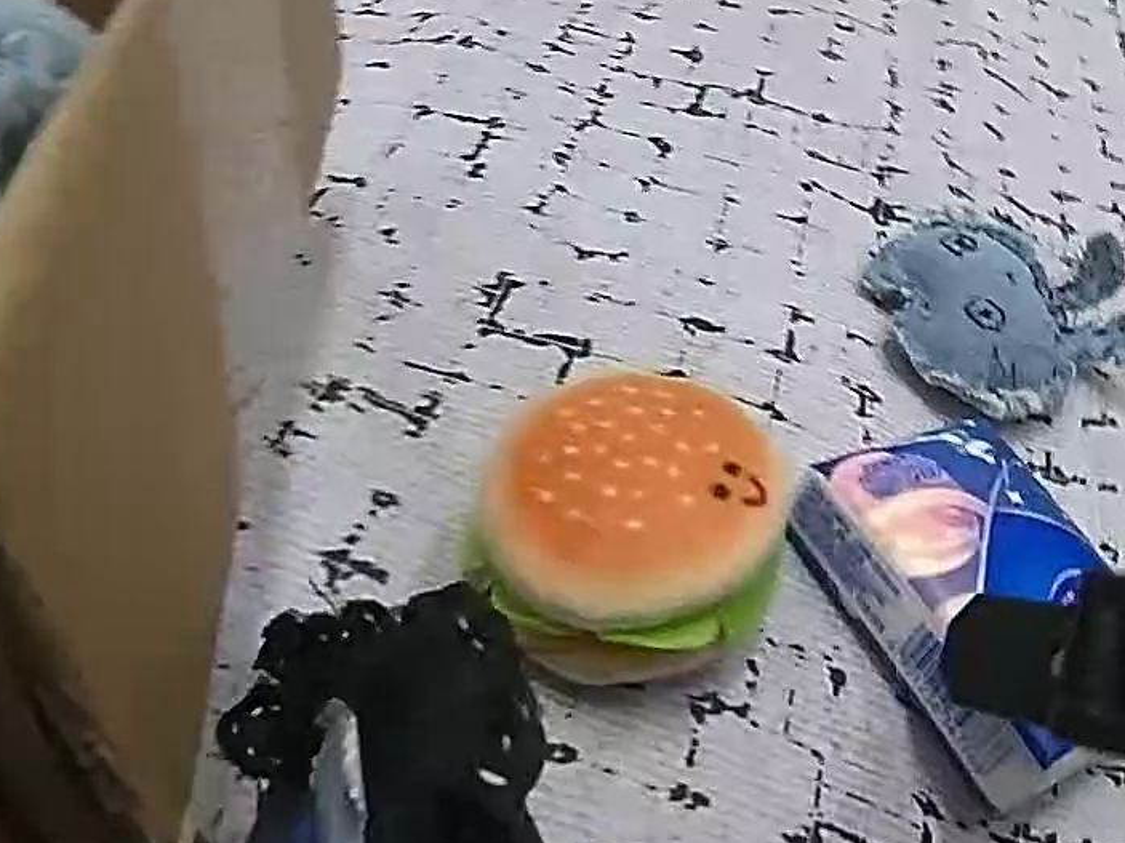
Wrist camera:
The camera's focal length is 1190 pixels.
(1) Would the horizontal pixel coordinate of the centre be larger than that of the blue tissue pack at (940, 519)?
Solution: no
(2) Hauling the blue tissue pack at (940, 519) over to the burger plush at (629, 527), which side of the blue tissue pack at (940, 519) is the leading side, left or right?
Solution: left
